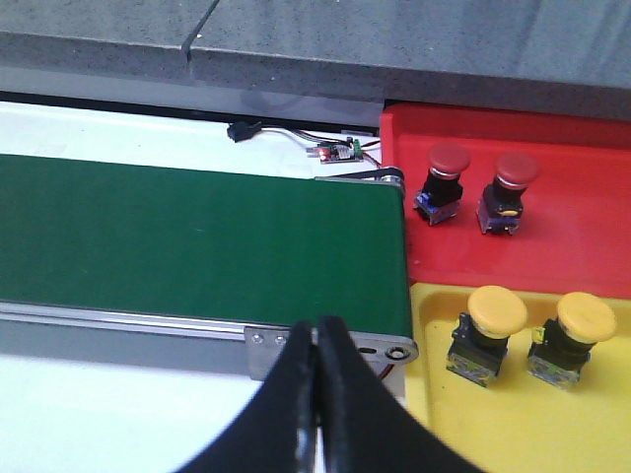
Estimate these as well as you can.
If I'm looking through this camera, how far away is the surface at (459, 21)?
The distance from the camera to the surface at (459, 21) comes out to 59.8 cm.
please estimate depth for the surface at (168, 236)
The surface at (168, 236) appears at a camera distance of 36.6 cm.
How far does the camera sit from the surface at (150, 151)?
The surface at (150, 151) sits 55.4 cm from the camera.
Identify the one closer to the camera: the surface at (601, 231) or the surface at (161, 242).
Between the surface at (601, 231) and the surface at (161, 242), the one closer to the camera is the surface at (161, 242).
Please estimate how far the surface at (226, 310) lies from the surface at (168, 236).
From the surface at (226, 310) to the surface at (168, 236) it is 8.2 cm.
